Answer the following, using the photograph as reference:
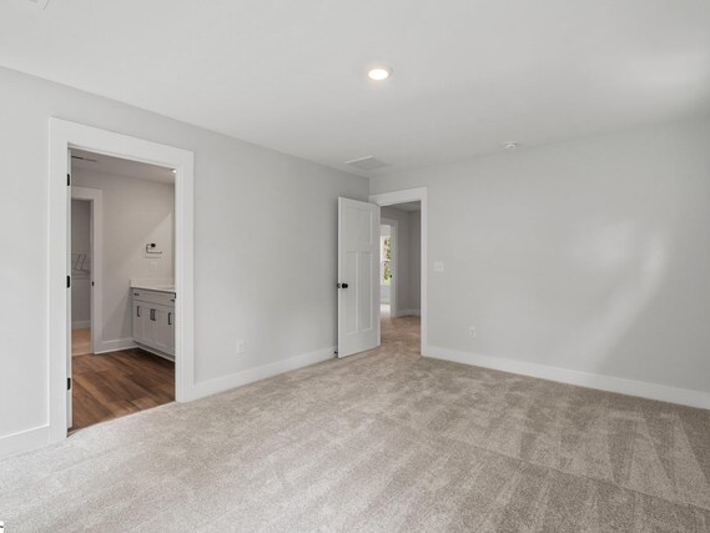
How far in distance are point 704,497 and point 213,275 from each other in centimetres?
366

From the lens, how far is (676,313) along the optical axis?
10.0ft

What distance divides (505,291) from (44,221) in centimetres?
405

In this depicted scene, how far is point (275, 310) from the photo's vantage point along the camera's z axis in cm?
401

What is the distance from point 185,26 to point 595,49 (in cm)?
221

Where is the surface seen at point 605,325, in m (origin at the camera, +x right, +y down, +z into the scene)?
(2.35, 0.55, 3.39)

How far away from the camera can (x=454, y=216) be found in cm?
443

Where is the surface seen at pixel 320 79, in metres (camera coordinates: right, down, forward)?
(-0.23, -1.23, 2.44)

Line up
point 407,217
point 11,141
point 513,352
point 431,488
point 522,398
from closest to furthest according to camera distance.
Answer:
point 431,488
point 11,141
point 522,398
point 513,352
point 407,217

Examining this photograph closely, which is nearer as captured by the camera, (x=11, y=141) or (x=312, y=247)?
(x=11, y=141)

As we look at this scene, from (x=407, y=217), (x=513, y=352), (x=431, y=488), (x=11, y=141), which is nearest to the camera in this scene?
(x=431, y=488)

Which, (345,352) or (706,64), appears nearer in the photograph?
(706,64)

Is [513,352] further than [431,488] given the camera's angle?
Yes

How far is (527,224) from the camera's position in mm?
3886

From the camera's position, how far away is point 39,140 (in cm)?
249

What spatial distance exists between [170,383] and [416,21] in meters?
3.78

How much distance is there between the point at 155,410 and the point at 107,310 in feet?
8.76

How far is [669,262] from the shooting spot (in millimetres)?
3082

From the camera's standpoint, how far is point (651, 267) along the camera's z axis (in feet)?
10.4

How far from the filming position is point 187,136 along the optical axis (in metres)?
3.27

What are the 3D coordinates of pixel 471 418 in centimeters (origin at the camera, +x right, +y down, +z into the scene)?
(89, 117, 282)

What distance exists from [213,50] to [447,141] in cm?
231

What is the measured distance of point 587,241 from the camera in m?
3.49
